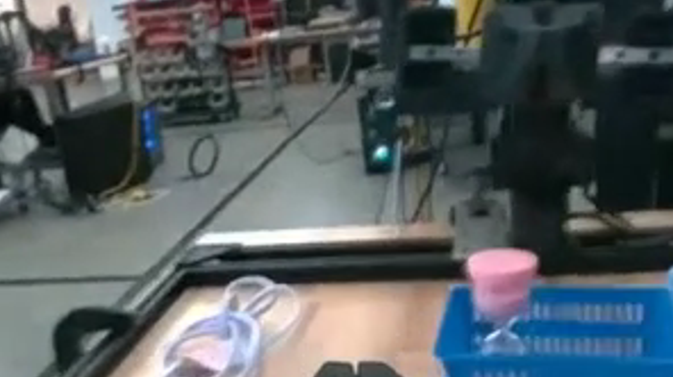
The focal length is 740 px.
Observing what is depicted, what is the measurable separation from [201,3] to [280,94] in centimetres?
83.3

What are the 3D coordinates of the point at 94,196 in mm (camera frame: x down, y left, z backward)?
(47, 1409, -4216)

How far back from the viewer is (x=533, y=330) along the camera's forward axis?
21.52 inches

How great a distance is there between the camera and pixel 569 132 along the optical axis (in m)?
0.658

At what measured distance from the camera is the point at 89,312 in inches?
25.10

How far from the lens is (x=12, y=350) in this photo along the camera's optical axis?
2574 millimetres

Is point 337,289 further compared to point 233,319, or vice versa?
point 337,289

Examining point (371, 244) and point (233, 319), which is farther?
point (371, 244)

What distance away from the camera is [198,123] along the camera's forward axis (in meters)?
5.425

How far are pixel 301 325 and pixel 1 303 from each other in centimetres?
275.8

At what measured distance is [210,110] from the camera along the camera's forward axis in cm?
535.1

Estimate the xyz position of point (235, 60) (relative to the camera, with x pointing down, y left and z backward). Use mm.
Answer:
(-901, 728, -5313)

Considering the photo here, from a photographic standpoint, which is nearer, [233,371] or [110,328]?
[233,371]

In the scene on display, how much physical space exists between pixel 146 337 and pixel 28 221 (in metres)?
3.813

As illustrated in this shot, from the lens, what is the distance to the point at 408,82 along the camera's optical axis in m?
0.526

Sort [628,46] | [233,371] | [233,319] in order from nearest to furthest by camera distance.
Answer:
1. [628,46]
2. [233,371]
3. [233,319]

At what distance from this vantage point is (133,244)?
3.561m

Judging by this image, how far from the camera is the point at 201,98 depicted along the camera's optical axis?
17.390 feet

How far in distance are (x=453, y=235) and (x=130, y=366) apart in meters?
0.368

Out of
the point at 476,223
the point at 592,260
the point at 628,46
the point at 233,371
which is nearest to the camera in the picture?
the point at 628,46

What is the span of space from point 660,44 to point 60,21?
5.136m

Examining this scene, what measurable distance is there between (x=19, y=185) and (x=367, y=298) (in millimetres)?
4196

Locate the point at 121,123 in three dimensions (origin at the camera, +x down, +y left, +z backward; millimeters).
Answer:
(-372, 1252, -4267)
